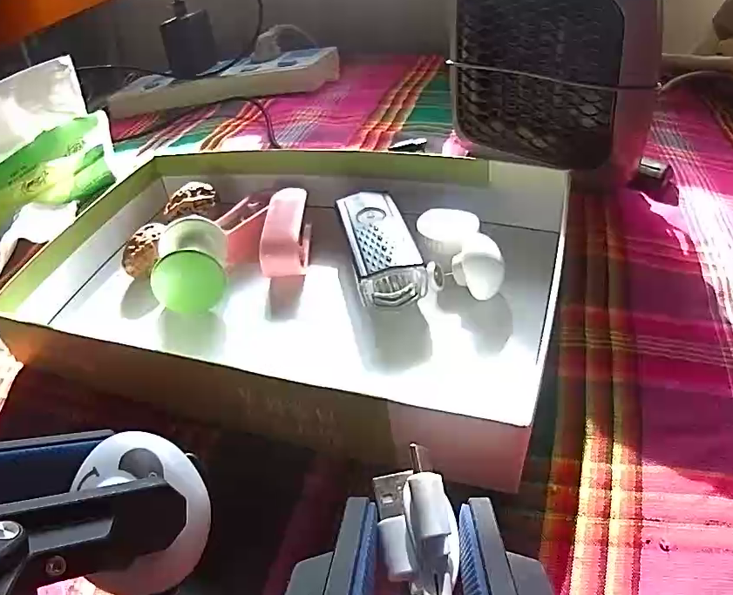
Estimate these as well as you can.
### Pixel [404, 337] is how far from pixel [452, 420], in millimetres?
In the real scene, pixel [452, 420] and pixel [404, 337] are separated by 73 millimetres, point to point.

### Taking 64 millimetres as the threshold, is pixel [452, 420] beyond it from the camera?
Yep

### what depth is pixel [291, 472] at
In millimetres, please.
The depth of pixel [291, 472] is 166 millimetres.

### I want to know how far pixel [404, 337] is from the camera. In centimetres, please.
Pixel [404, 337] has a depth from the camera of 20.5 centimetres.

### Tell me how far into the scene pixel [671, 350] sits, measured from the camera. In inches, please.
Looking through the camera, pixel [671, 350] is about 7.2 inches away.

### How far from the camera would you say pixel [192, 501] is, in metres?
From the lens, pixel [192, 501] is about 0.125 metres away.

